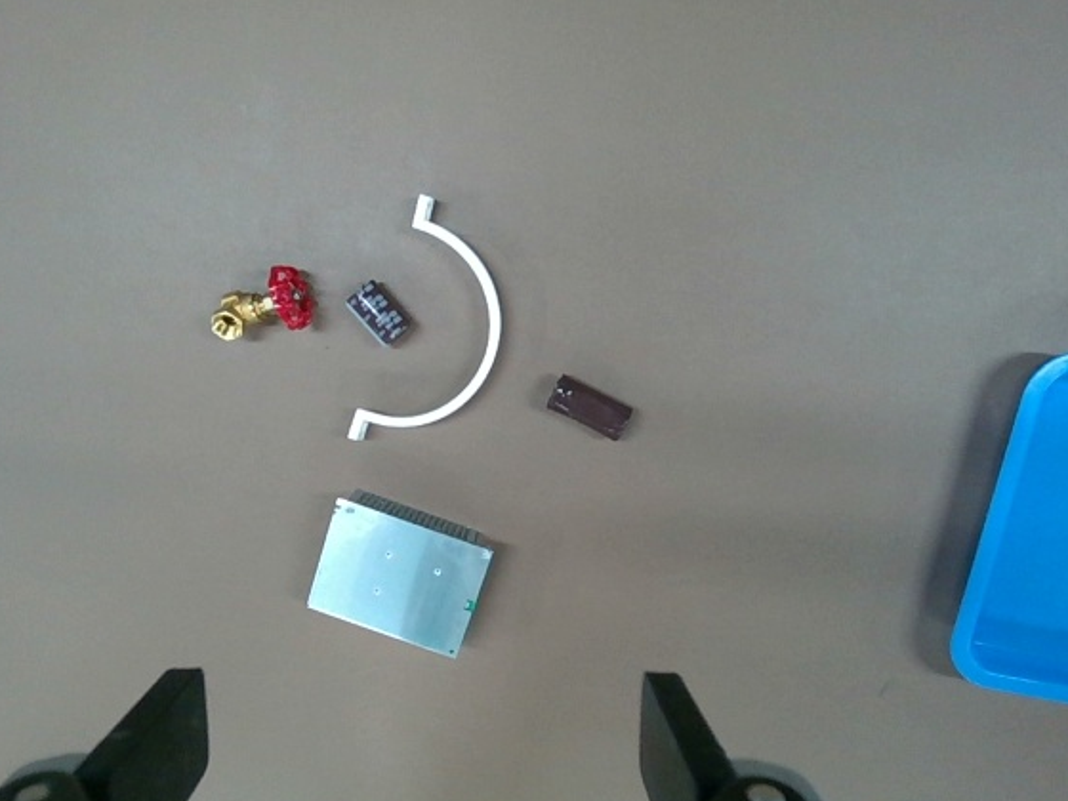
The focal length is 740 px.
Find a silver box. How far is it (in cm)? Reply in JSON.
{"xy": [401, 575], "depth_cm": 59.2}
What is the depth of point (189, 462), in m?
0.63
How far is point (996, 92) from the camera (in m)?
0.53
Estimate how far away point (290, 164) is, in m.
0.58
